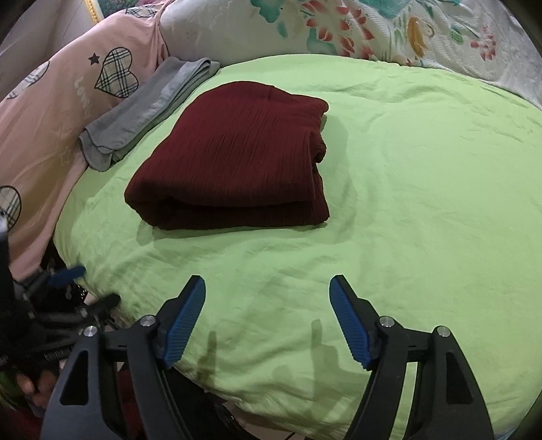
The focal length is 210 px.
**Find the distance between the spot at (432,134) and the camera.**
~9.5 inches

**Camera distance of the spot at (286,222)?**
~8.1 inches

**Distance from camera to the spot at (100,200) minus distance to the spot at (178,257): what is it?**
~5.0 inches

